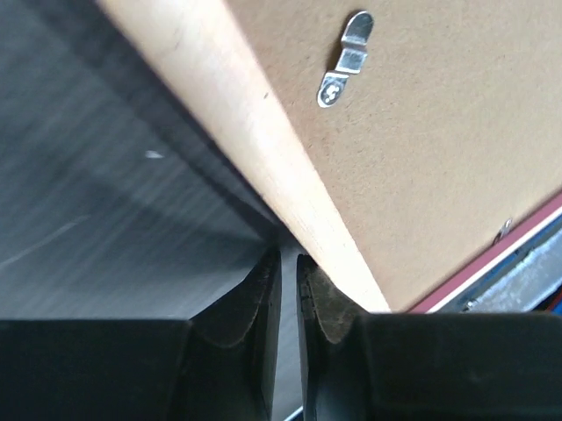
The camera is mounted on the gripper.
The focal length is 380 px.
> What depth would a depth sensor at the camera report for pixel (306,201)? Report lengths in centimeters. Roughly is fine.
approx. 13 cm
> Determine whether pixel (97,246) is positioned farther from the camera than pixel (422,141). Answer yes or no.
no
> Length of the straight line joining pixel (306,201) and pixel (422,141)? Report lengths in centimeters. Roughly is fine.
approx. 5 cm
